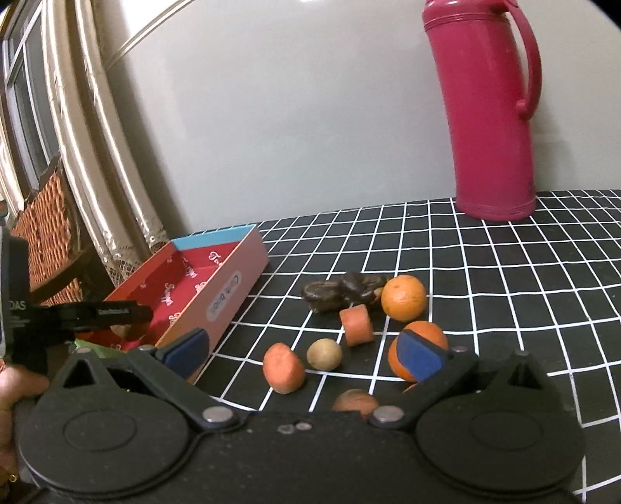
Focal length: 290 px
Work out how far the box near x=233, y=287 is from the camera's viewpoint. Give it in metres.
0.310 metres
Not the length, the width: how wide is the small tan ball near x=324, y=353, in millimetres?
28 millimetres
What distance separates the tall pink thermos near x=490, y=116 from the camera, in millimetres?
263 millimetres
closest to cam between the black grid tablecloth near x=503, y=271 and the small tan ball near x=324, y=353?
the small tan ball
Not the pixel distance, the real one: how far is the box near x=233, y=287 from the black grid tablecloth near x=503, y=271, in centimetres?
29.0 centimetres
